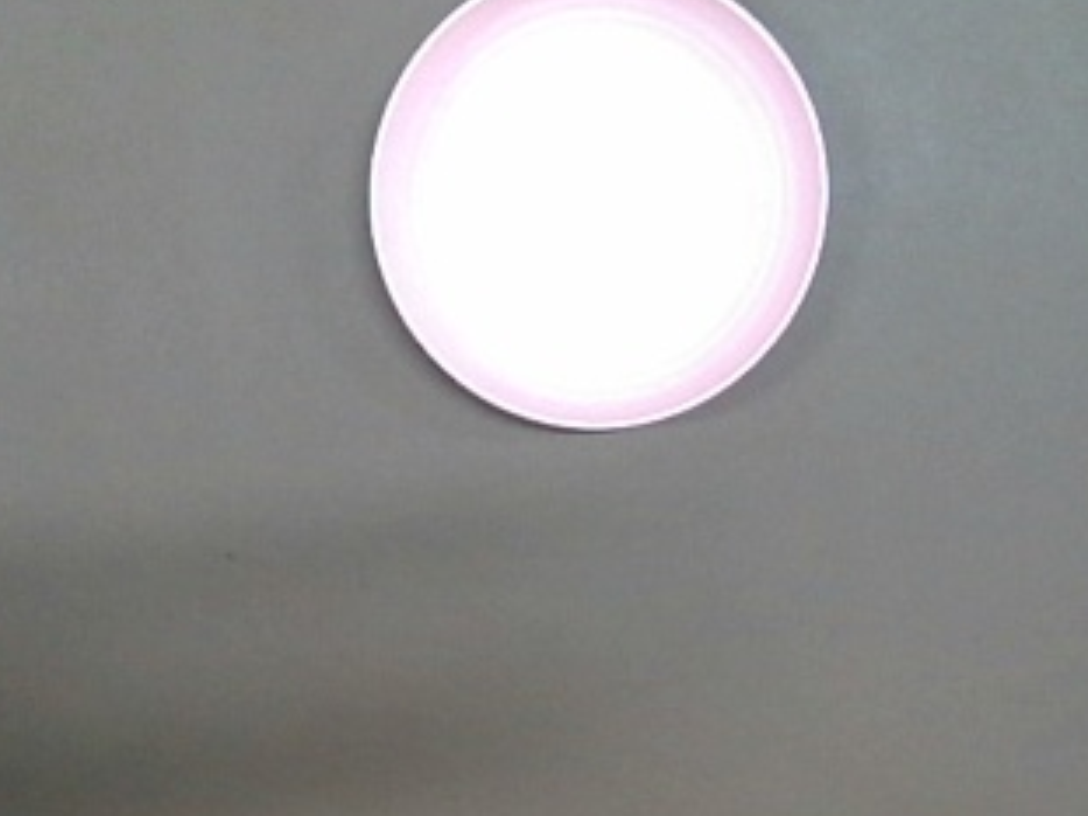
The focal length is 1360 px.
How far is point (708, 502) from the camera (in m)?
0.627
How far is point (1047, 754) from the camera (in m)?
0.646
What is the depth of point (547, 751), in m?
0.652
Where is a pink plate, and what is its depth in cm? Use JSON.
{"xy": [599, 166], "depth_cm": 58.9}
